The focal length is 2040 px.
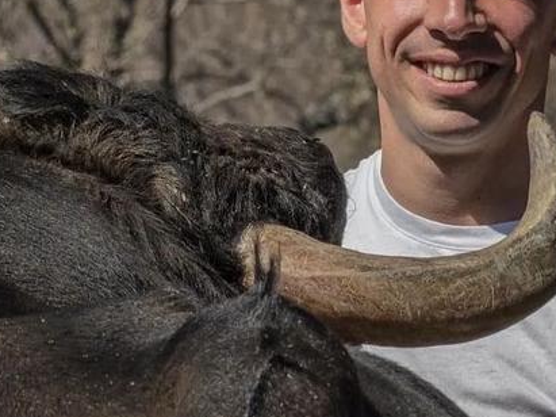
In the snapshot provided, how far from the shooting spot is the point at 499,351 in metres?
4.06

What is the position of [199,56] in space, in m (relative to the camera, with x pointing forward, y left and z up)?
(13.14, 0.51, 0.98)

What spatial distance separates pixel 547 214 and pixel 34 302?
27.6 inches

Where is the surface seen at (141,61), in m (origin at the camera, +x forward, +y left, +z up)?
(11.97, 0.80, 0.86)

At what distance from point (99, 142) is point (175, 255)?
289 millimetres

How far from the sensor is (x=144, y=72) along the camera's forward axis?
38.8 ft

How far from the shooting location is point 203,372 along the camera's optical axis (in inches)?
81.4

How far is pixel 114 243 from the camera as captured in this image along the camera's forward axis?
2.95 m

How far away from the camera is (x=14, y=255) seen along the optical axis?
9.38 ft

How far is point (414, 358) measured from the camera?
4.08m

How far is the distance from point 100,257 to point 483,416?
1343mm

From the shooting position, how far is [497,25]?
412 centimetres

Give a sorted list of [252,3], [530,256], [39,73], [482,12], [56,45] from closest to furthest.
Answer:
1. [530,256]
2. [39,73]
3. [482,12]
4. [56,45]
5. [252,3]

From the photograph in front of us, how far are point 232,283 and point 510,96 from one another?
1308mm

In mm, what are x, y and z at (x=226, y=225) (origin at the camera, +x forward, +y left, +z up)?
(3077, 78, -26)

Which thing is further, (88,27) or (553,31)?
(88,27)

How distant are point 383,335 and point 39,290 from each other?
0.50 meters

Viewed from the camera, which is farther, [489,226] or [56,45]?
[56,45]

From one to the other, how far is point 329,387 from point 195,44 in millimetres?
11429

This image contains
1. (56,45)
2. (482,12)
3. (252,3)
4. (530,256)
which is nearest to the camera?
(530,256)

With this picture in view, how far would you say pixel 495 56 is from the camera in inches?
162

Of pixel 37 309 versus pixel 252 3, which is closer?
pixel 37 309

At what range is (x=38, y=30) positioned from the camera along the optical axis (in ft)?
37.9
